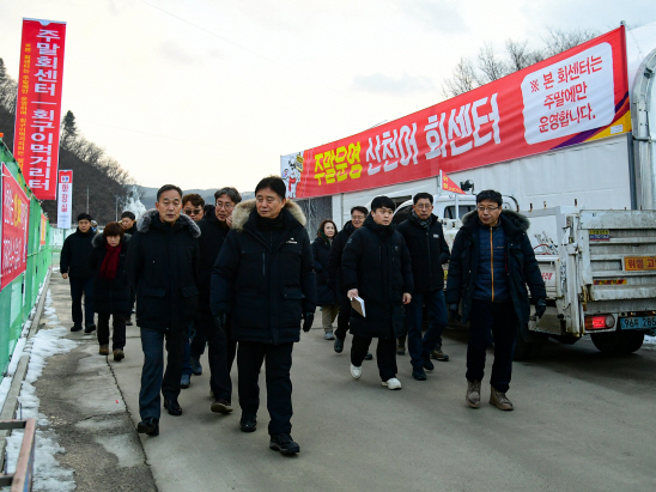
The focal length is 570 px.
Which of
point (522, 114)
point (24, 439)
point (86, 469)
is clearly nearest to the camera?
point (24, 439)

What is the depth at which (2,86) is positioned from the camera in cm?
6063

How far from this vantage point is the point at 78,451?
4058 mm

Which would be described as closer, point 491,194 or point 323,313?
point 491,194

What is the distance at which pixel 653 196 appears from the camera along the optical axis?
9.23m

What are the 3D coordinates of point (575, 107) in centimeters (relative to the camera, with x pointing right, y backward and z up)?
(466, -1070, 261)

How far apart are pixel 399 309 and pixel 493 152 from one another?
8081 mm

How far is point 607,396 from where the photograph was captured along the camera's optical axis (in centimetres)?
548

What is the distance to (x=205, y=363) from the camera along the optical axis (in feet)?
23.4

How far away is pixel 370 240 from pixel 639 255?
3.18m

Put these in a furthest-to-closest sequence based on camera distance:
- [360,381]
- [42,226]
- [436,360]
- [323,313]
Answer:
[42,226] → [323,313] → [436,360] → [360,381]

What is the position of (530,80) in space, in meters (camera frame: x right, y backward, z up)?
(4.28, -11.98, 3.48)

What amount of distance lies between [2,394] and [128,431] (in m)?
1.59

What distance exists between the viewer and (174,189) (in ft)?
15.6

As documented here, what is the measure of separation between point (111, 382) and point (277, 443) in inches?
110

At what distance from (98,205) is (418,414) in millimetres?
82317

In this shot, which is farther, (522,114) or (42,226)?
(42,226)

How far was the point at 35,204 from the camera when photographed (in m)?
10.4

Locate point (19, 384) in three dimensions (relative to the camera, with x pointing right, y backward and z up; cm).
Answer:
(-303, -563, -137)

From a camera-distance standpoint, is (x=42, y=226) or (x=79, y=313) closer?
(x=79, y=313)

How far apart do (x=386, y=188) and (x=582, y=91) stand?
7.59m

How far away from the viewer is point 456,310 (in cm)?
533

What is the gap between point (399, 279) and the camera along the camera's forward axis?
599 centimetres
